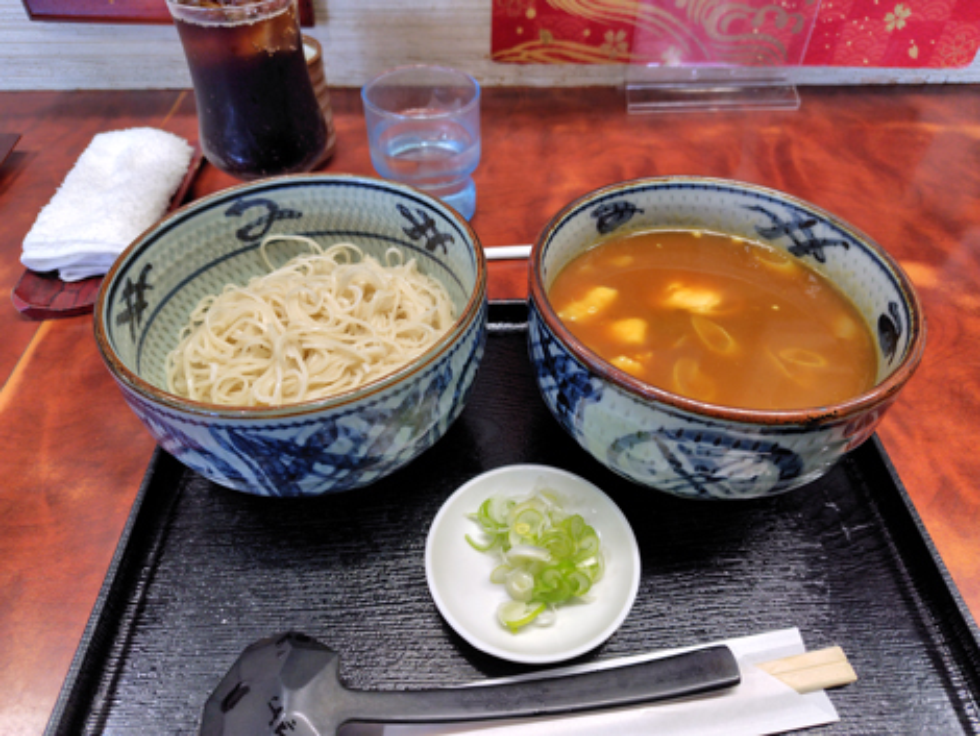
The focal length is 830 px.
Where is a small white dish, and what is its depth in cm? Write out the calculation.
Position in the image: (484, 597)
Edge pixels: (426, 553), (639, 586)
Apparent span = √((639 − 426)² + (586 − 553)²) = 216 px
Real span ≈ 9.2 cm
Distance from the camera = focal length × real span ÷ apparent span = 830 × 9.2 ÷ 216 = 35.4 cm
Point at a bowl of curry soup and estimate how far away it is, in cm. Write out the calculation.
Position in the image: (716, 332)
Edge pixels: (532, 303), (916, 365)
Apparent span = √((916 − 532)² + (365 − 303)²) = 389 px
Real span ≈ 17.9 cm
Distance from the camera = focal length × real span ÷ apparent span = 830 × 17.9 ÷ 389 = 38.2 cm
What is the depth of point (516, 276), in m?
0.511
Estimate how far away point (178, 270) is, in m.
0.422
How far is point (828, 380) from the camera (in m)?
0.368
